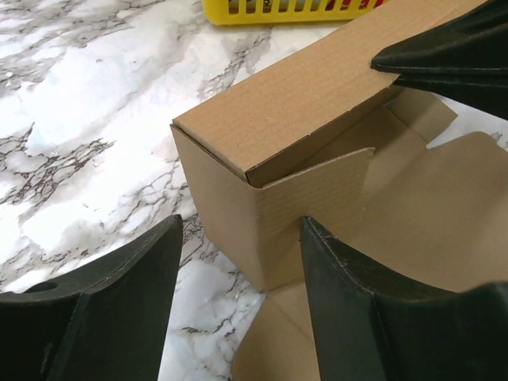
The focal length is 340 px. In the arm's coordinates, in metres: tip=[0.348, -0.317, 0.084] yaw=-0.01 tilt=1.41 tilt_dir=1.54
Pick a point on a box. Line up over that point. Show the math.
Box: at (276, 151)
Going straight down, the gripper lands at: (240, 224)
Gap right in the image: about 0.012 m
Gap up in the image: about 0.018 m
Image right, in the arm's axes = (cos(yaw), sin(yaw)) = (cos(-0.01), sin(-0.01)) = (1.000, -0.010)
Image up, in the arm's axes = (-sin(yaw), cos(yaw)) = (0.010, 1.000)
Move = gap right * image right + gap up * image up = 0.012 * (1.000, -0.010) + 0.018 * (0.010, 1.000) = (0.012, 0.018) m
Target = tip + move = (0.348, -0.317) + (0.012, 0.018) = (0.360, -0.299) m
Distance to move = sqrt(0.012^2 + 0.018^2) = 0.022 m
Lined up to begin with (within 0.02 m)? 0.022 >= 0.02, so no
